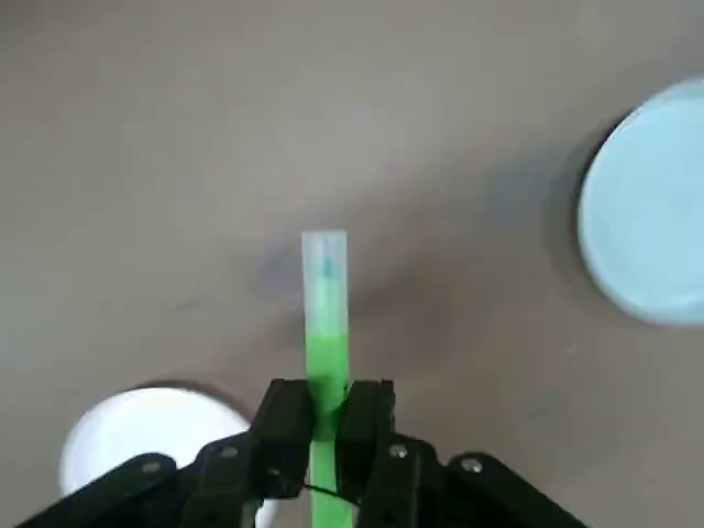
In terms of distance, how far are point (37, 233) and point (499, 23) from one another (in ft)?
1.332

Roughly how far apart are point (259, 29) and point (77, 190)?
0.195 metres

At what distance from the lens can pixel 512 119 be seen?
331mm

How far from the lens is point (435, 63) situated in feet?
1.065

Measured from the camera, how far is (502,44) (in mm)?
322

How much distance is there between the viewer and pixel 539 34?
12.60 inches

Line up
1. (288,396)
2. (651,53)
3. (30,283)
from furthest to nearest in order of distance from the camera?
(30,283) > (651,53) > (288,396)

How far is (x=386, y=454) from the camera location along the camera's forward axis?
0.100 meters

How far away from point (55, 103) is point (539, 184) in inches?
15.32

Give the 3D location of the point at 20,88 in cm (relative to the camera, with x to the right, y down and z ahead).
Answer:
(-26.2, -14.1, 33.1)

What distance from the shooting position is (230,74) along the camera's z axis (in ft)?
1.073

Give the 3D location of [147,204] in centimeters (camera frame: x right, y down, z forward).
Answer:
(-16.9, -5.3, 34.6)

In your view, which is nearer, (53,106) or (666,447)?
(53,106)

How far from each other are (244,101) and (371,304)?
0.626 feet

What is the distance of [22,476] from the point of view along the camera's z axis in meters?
0.390

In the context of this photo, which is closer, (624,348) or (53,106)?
(53,106)

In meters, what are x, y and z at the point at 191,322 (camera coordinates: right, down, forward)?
(-0.140, 0.046, 0.363)

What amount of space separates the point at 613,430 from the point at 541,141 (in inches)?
10.37

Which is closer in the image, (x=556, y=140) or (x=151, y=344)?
(x=556, y=140)

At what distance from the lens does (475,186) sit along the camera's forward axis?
341 millimetres

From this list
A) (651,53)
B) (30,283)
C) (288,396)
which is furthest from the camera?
(30,283)

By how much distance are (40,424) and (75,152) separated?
0.805 ft

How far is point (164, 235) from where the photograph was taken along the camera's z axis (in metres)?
0.350
